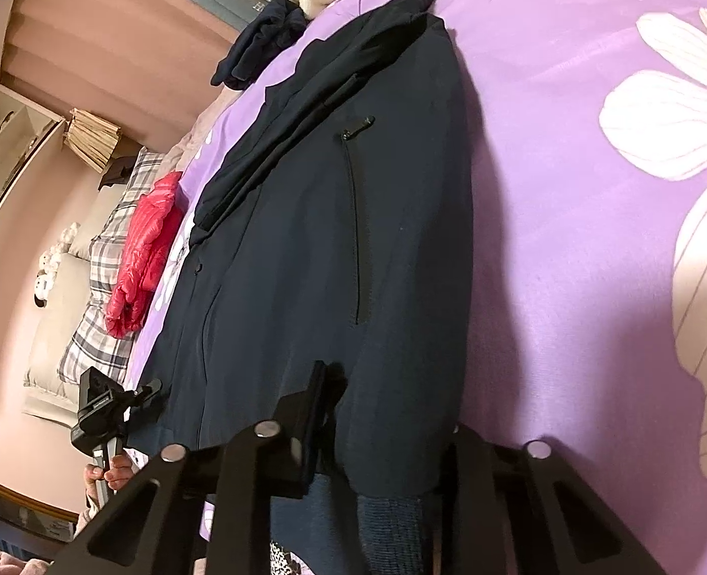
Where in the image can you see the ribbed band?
(390,533)

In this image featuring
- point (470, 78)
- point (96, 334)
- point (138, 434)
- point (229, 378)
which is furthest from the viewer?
point (96, 334)

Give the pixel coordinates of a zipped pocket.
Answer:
[359, 224]

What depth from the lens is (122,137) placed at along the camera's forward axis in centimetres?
136.4

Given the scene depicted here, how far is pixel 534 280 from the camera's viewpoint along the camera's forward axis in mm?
98

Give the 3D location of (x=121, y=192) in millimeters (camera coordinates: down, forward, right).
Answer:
(-508, 1265, -1237)

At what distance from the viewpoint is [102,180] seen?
131.3 centimetres

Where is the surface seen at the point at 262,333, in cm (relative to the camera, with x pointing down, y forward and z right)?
(3.0, 19.9, -6.1)

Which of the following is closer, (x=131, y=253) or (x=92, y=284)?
(x=131, y=253)

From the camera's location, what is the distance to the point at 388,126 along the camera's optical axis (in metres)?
0.194

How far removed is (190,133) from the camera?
1.312m

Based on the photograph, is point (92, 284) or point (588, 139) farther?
point (92, 284)

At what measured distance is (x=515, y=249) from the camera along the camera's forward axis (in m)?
0.108

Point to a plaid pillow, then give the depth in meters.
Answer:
(98, 315), 0.908 meters

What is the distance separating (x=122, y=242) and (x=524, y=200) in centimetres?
138.2

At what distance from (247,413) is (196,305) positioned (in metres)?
0.218

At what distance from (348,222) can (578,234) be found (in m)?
0.124

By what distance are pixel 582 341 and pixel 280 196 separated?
0.265 m

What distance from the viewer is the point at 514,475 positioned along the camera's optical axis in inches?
2.39

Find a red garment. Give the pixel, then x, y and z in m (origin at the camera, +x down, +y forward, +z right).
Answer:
(149, 250), at (-0.115, 0.793, -0.618)

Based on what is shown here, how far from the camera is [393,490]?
68 mm
